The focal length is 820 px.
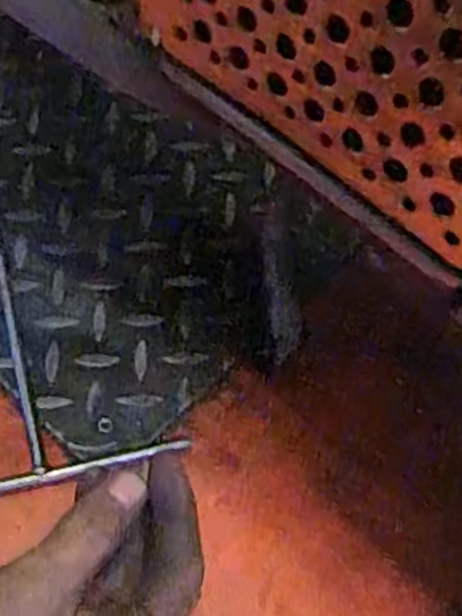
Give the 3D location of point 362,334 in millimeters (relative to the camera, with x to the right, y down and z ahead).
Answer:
(91, 20, 594)

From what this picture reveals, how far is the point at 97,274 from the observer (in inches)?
23.47

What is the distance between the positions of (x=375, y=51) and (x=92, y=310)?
0.33 meters

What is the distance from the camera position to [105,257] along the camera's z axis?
0.60 m

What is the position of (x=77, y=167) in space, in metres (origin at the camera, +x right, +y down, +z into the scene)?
(-0.120, -0.109, 0.644)

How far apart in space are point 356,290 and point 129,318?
6.51 inches

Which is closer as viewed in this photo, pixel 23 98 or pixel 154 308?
pixel 154 308

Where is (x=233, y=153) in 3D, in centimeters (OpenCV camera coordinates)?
(0.1, -11.9, 65.8)

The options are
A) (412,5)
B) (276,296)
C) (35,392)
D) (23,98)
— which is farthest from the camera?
(23,98)

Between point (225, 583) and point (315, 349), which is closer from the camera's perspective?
point (225, 583)

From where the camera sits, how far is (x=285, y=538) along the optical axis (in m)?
0.52

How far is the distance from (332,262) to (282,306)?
54 millimetres

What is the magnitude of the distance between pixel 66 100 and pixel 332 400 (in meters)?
0.33

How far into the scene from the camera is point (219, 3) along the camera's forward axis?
33.2 cm

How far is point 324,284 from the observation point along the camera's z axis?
61.4cm

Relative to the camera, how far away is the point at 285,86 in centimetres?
33.4

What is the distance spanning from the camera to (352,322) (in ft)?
1.97

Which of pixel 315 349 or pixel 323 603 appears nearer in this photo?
pixel 323 603

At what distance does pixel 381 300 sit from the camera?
0.61 metres

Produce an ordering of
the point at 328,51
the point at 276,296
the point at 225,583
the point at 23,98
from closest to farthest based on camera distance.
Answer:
the point at 328,51
the point at 225,583
the point at 276,296
the point at 23,98

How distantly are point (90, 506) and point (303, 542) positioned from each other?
267 millimetres

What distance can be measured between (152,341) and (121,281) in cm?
5.5

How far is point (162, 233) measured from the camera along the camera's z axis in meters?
0.62
